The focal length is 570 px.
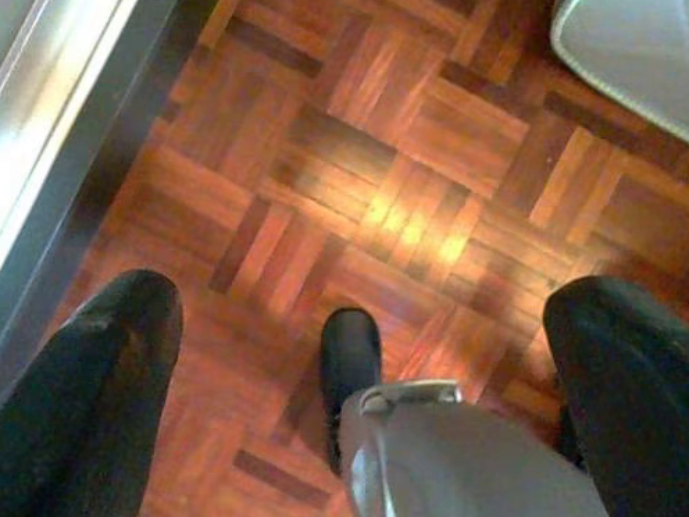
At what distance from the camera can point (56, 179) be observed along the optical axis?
49.8 cm

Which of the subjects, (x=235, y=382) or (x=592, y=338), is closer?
(x=592, y=338)

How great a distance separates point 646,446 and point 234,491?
617 millimetres

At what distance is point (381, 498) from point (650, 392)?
0.766 ft

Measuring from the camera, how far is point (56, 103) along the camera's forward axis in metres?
0.474

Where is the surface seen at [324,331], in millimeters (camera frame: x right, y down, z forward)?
(-22, 78, 624)

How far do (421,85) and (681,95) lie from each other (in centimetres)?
24.6

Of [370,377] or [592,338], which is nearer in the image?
[592,338]

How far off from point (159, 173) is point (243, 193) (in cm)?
8.9

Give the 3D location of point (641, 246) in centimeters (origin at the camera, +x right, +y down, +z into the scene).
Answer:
(32.3, -1.3, 64.9)

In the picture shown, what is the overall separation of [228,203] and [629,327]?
56.2 cm

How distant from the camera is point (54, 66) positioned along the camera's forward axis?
46.8cm

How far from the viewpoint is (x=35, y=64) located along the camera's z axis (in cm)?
46.4

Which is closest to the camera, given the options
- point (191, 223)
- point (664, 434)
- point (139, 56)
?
point (664, 434)

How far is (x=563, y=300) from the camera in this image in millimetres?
99

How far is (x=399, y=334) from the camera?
63.6 cm

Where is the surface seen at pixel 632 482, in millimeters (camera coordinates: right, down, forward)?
(37, 29, 76)

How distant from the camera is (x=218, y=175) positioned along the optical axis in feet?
2.017

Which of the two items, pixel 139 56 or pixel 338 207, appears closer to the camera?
pixel 139 56

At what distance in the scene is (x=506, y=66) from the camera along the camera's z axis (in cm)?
63.8

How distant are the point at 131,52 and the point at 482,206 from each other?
383 millimetres

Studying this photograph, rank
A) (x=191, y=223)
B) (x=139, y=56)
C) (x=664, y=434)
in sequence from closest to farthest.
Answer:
1. (x=664, y=434)
2. (x=139, y=56)
3. (x=191, y=223)

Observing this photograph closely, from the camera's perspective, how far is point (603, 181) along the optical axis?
64.6 centimetres
